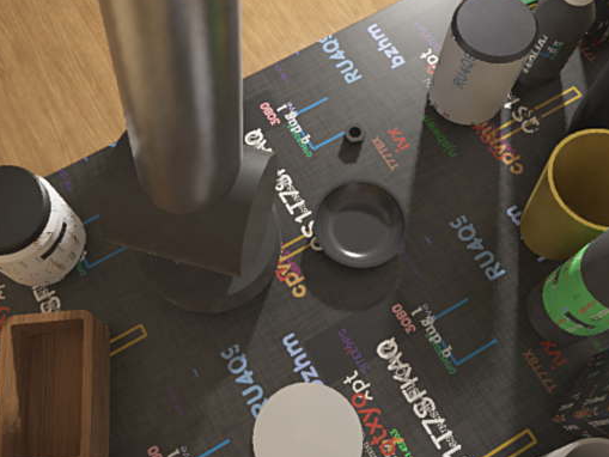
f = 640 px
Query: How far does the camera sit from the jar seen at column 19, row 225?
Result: roughly 49.3 centimetres
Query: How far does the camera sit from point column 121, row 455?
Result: roughly 52.5 centimetres
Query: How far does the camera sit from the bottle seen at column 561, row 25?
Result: roughly 57.3 centimetres
